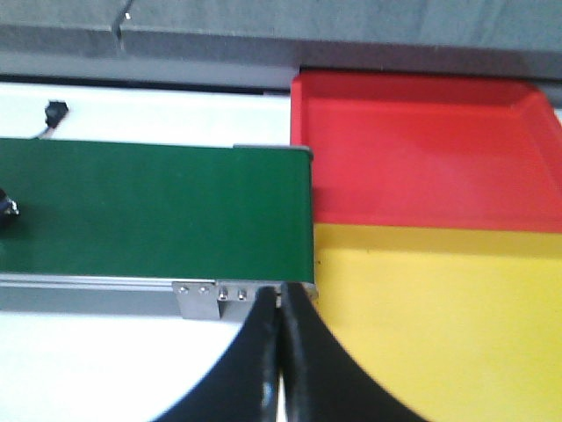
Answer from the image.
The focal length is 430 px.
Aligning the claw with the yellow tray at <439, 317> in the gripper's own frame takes 14.0 centimetres to the right and 16.5 centimetres down.
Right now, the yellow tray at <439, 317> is 31.9 centimetres from the gripper tips.
